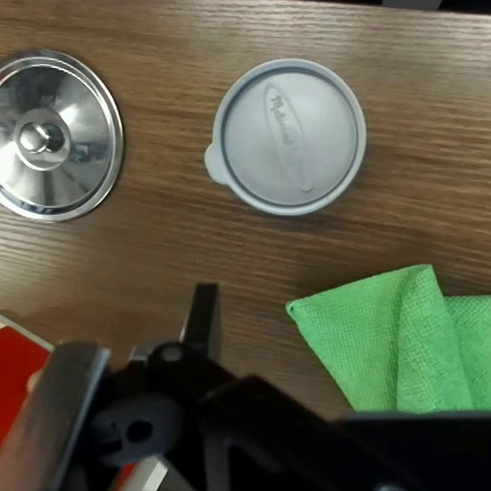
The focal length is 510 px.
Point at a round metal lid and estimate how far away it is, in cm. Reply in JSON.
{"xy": [45, 125], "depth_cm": 31.2}
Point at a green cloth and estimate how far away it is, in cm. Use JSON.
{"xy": [403, 343], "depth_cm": 27.9}
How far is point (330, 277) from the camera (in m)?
0.30
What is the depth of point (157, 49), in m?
0.29
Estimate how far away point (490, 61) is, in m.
0.26
